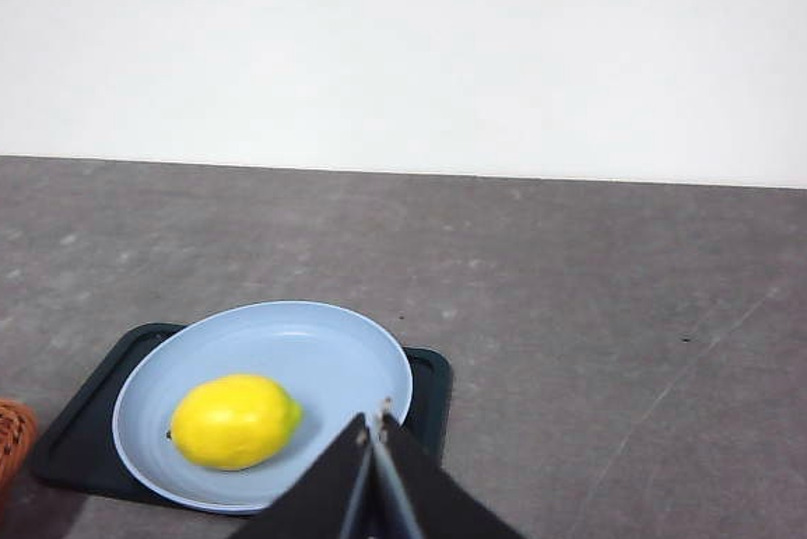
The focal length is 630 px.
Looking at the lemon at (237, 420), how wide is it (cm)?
approximately 6.9 centimetres

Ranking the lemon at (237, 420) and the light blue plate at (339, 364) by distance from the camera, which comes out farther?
the light blue plate

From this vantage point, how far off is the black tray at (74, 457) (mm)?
approximately 426 millimetres

